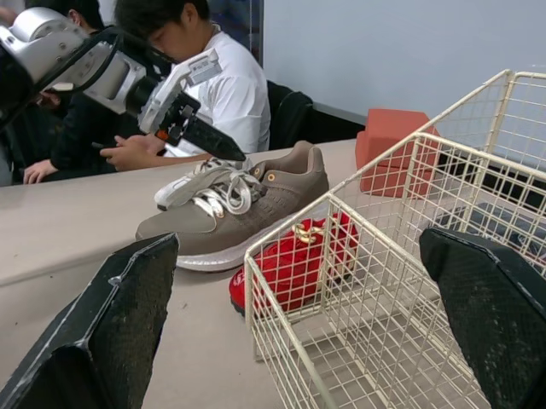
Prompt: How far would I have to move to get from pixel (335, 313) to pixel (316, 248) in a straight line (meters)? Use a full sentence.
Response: The actual distance between pixel (335, 313) and pixel (316, 248) is close to 0.061 m.

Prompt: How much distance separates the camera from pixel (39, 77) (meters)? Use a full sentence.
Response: Pixel (39, 77) lies at roughly 0.287 m from the camera.

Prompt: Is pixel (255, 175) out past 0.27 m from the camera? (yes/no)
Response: Yes.

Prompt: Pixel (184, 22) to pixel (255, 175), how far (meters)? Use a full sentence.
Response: The distance from pixel (184, 22) to pixel (255, 175) is 0.653 m.

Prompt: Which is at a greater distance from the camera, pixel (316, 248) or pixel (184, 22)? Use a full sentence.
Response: Checking pixel (316, 248) against pixel (184, 22), the farther from the camera turns out to be pixel (184, 22).

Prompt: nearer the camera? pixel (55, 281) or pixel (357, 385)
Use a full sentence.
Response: Of pixel (55, 281) and pixel (357, 385), the camera is closer to pixel (357, 385).

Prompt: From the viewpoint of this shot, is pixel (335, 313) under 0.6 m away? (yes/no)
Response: Yes.

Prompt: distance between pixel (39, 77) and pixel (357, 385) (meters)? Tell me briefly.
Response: Straight-line distance, pixel (39, 77) to pixel (357, 385): 0.362 m.

